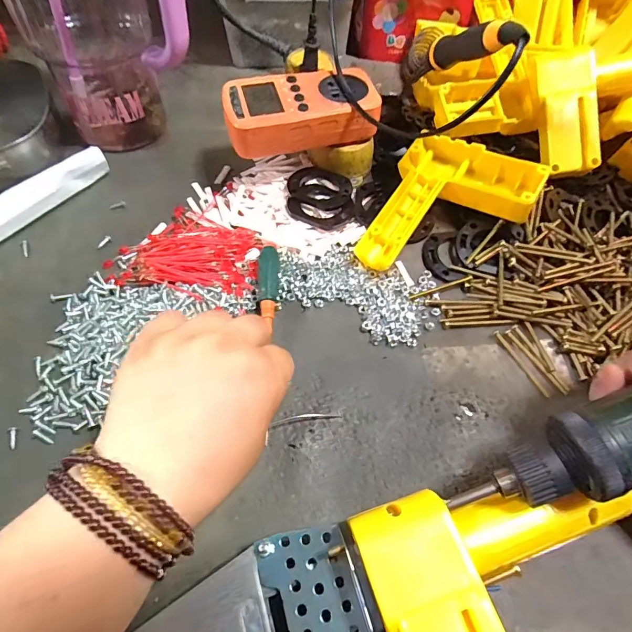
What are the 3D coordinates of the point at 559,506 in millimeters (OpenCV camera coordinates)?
(122, 96, 204)

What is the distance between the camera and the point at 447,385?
0.913 ft

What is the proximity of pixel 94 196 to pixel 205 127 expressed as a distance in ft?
0.45

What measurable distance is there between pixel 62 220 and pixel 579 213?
1.475ft

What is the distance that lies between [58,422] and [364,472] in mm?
198

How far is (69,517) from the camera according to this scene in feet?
0.50

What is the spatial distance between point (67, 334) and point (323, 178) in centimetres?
24.8

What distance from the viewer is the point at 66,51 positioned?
0.35m

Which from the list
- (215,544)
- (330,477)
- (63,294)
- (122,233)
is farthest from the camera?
(122,233)

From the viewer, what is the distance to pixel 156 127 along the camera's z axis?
42.2 centimetres

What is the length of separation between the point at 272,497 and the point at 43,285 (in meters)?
0.24

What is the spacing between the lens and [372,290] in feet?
1.04

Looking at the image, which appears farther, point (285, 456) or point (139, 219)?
point (139, 219)

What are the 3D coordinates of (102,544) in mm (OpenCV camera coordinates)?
(-79, 84, 149)

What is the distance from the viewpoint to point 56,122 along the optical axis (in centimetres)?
40.1

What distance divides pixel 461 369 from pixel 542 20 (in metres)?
0.40

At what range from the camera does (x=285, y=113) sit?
0.33 metres

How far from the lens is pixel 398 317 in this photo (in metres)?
0.31

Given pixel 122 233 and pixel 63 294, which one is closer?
pixel 63 294

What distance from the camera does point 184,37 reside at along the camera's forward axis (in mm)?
328

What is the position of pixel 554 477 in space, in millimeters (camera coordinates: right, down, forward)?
(109, 74, 186)

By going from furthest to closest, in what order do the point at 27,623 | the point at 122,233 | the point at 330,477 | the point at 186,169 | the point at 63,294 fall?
the point at 186,169 → the point at 122,233 → the point at 63,294 → the point at 330,477 → the point at 27,623

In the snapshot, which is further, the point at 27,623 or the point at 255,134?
the point at 255,134
